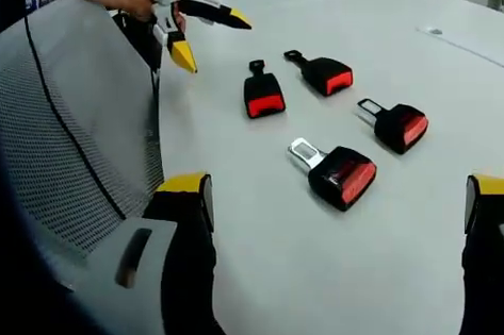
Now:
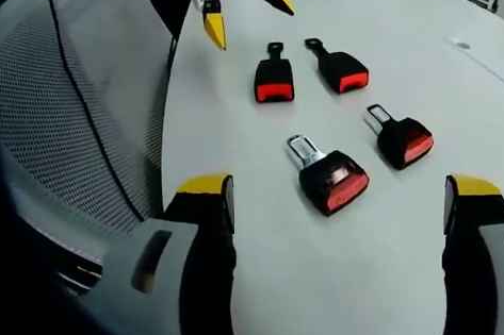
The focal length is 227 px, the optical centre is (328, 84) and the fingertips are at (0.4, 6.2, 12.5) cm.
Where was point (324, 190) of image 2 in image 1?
[336, 185]
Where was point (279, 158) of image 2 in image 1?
[283, 165]
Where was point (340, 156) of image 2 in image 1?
[344, 151]
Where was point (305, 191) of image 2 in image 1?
[316, 192]
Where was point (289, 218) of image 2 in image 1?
[306, 218]
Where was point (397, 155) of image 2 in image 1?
[397, 140]
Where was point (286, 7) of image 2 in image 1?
[243, 24]
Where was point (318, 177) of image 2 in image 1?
[326, 175]
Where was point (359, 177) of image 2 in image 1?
[367, 166]
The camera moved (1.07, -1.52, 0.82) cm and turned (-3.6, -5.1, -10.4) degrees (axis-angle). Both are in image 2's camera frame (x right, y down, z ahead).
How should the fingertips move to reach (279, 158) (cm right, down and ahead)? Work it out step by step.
In image 1: (283, 165)
Lens distortion: too large to triangulate
Estimated depth ≈ 22.7 cm
Right of the camera ≈ -5.2 cm
Down from the camera ≈ 8.0 cm
From the fingertips = (right, down, depth) - fingertips = (-5.2, 8.0, 22.7) - (0.4, 6.2, 12.5) = (-5.6, 1.8, 10.2) cm
Is that point where the fingertips would close? no
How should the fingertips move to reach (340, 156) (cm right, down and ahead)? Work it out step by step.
In image 1: (344, 151)
Lens distortion: too large to triangulate
Estimated depth ≈ 20.6 cm
Right of the camera ≈ 1.1 cm
Down from the camera ≈ 6.9 cm
From the fingertips = (right, down, depth) - fingertips = (1.1, 6.9, 20.6) - (0.4, 6.2, 12.5) = (0.7, 0.7, 8.1) cm
Is that point where the fingertips would close? no
